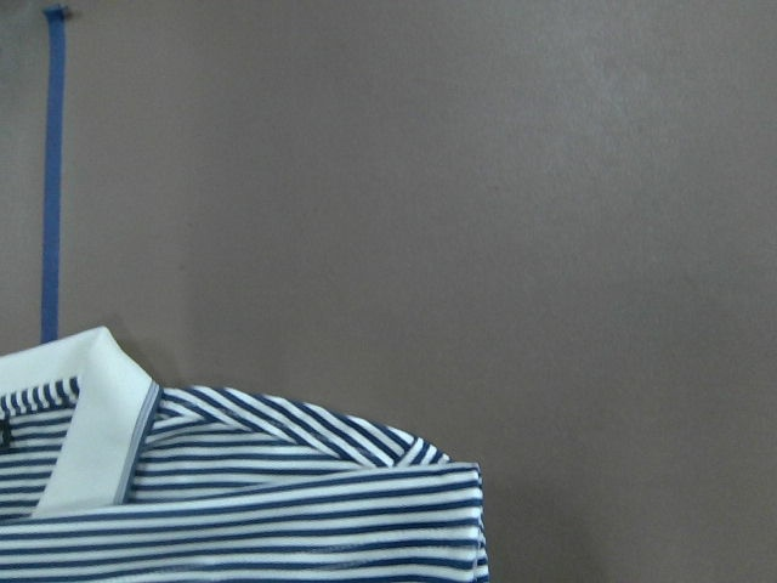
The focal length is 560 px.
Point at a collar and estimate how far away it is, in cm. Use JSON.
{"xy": [117, 395], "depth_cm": 25.4}
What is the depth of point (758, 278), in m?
0.22
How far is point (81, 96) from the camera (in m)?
0.30
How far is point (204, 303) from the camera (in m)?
0.26
